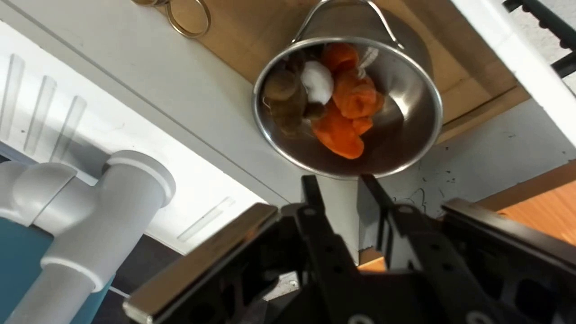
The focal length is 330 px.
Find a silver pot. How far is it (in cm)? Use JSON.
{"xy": [343, 20], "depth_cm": 18.8}
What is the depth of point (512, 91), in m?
0.21
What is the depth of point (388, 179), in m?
0.27
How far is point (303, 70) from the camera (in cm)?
21.1
